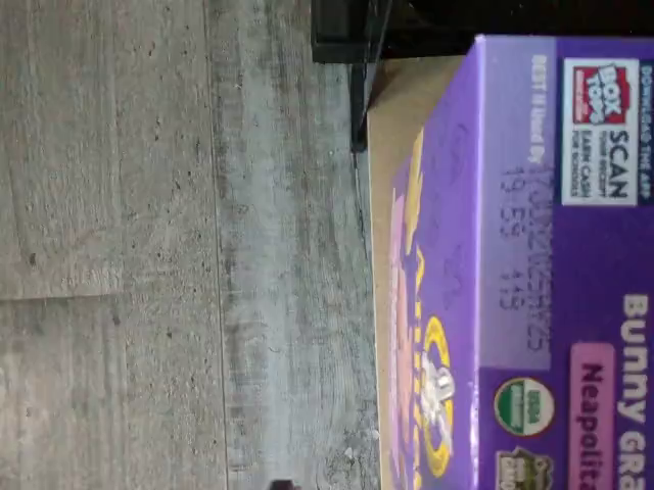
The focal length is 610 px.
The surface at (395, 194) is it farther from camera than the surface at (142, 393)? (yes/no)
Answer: No
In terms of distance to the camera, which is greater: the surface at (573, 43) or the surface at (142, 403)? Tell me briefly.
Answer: My answer is the surface at (142, 403).
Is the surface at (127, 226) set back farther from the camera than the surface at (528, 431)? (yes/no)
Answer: Yes
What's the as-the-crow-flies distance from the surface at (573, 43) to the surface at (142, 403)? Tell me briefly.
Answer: It comes to 0.333 m.
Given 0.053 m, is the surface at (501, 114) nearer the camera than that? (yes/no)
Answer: No
